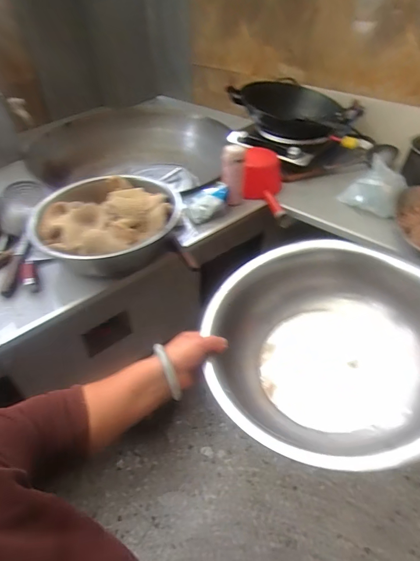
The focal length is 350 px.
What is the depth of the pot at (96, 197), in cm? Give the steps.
Opposite edges: (26, 224), (177, 224)
Actual span ≈ 40.4 cm
Span in the image = 177 - 26 = 151 px
Depth = focal length * actual span / span in the image = 350 * 40.4 / 151 = 93.6 cm
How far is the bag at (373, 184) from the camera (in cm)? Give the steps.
Opposite edges: (382, 154), (340, 202)
Actual span ≈ 19.8 cm
Span in the image = sqrt((382 - 340)^2 + (202 - 154)^2) = 64 px
Depth = focal length * actual span / span in the image = 350 * 19.8 / 64 = 108.3 cm
